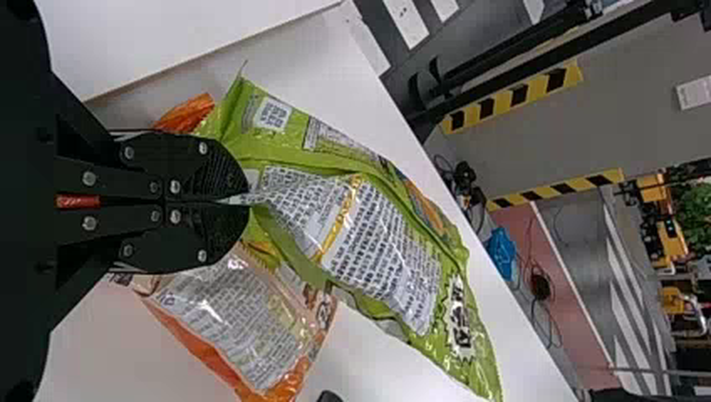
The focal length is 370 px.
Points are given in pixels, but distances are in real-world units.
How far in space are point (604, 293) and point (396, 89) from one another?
4.274 metres

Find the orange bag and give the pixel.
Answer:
(243, 322)

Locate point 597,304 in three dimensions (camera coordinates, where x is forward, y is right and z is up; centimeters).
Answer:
(422.8, 276.8, -122.7)

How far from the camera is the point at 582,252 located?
4.217 meters

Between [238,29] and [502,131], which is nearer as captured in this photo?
[238,29]

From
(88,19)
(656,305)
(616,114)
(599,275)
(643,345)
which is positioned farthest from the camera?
(656,305)

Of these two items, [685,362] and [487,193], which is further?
[685,362]

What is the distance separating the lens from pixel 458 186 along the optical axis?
219.8cm

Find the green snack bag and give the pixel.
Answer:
(381, 243)

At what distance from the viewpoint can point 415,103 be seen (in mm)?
2143

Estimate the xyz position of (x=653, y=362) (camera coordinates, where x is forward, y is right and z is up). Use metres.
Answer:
(6.020, 4.864, -2.727)

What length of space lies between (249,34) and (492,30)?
4.039m

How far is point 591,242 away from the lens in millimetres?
4618

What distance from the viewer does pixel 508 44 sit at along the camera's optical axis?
2.238m

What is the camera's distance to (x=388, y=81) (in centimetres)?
197.7

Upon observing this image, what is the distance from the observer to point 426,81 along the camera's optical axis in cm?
223.2

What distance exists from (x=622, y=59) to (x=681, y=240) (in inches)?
294.49

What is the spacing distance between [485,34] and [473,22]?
0.835ft

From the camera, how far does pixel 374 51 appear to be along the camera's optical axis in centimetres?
194.5
